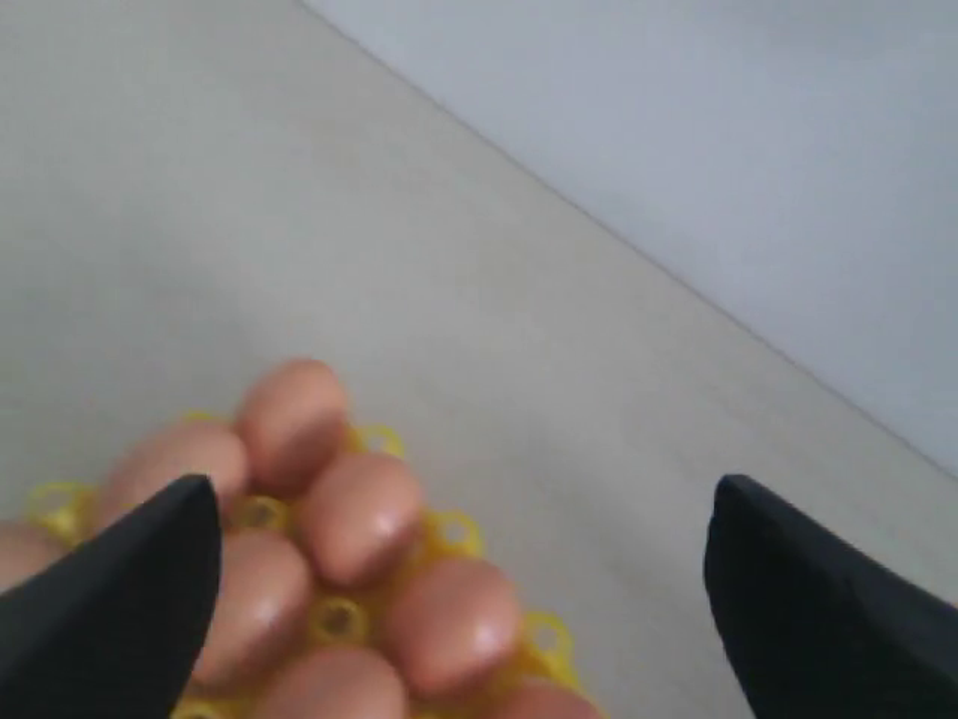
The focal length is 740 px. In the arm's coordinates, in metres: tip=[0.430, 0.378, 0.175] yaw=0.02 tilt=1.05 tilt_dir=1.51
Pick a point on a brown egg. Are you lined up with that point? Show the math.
Brown egg: at (454, 622)
Where the gripper would land if lowered vertically: (409, 703)
Offset right in the picture ≈ 0.011 m
Offset up in the picture ≈ 0.021 m
Picture right, in the arm's axes = (cos(yaw), sin(yaw)) = (cos(0.02), sin(0.02)) = (1.000, 0.020)
Picture up, in the arm's axes = (-sin(yaw), cos(yaw)) = (-0.020, 1.000)
Move = offset right · picture right + offset up · picture up = 0.011 · (1.000, 0.020) + 0.021 · (-0.020, 1.000) = (0.011, 0.021) m
New position = tip + move = (0.430, 0.378) + (0.011, 0.021) = (0.441, 0.399) m
Distance to move = √(0.011² + 0.021²) = 0.024 m
Lined up (within 0.02 m)? 0.024 ≥ 0.02, so no
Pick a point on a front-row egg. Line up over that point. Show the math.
Front-row egg: at (207, 448)
Where the gripper would land if lowered vertically: (409, 703)
Offset right in the picture ≈ -0.072 m
Offset up in the picture ≈ 0.072 m
Picture right, in the arm's axes = (cos(yaw), sin(yaw)) = (cos(0.02), sin(0.02)) = (1.000, 0.020)
Picture up, in the arm's axes = (-sin(yaw), cos(yaw)) = (-0.020, 1.000)
Move = offset right · picture right + offset up · picture up = -0.072 · (1.000, 0.020) + 0.072 · (-0.020, 1.000) = (-0.073, 0.071) m
New position = tip + move = (0.430, 0.378) + (-0.073, 0.071) = (0.357, 0.449) m
Distance to move = √((-0.073)² + 0.071²) = 0.102 m
Lined up to begin with (within 0.02 m)? 0.102 ≥ 0.02, so no
